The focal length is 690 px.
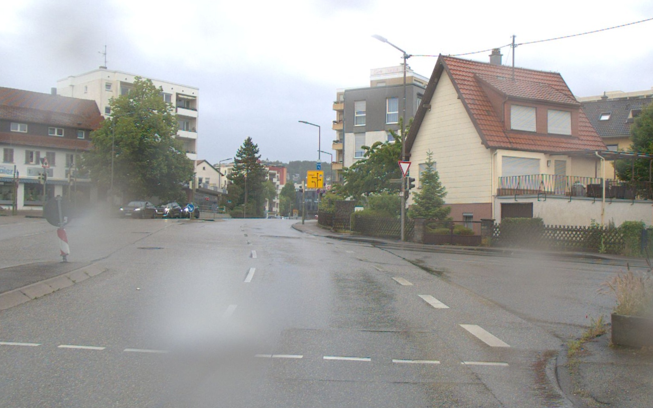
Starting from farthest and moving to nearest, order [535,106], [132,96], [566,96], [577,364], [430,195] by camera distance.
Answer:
[132,96], [566,96], [535,106], [430,195], [577,364]

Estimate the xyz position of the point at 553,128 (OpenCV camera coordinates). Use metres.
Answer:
(11.64, -3.67, 34.78)

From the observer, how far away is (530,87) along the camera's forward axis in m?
35.9

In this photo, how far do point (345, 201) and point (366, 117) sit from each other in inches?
540

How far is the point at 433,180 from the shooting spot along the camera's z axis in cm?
3218

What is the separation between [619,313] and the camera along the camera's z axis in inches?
282

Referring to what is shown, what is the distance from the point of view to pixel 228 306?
10533mm

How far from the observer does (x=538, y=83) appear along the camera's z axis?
123ft

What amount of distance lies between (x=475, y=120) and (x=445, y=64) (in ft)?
12.9

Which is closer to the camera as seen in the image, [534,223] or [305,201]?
[534,223]

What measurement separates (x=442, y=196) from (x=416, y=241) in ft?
8.73

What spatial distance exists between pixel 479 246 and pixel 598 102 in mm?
36589

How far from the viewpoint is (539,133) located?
34.5 m

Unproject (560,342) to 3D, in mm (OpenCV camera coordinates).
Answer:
(2804, 1583, 8120)

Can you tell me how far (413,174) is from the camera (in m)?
38.6

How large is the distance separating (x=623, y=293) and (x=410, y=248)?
19.3 metres

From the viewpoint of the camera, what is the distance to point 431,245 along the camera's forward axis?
2843 centimetres

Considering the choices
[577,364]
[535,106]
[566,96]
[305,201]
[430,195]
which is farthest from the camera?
[305,201]

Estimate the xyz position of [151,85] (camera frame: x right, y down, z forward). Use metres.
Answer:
(-18.24, -11.85, 73.45)

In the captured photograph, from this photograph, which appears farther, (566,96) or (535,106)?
(566,96)

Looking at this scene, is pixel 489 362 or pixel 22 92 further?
pixel 22 92

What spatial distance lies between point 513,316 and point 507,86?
88.3 ft

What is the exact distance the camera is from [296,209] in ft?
207
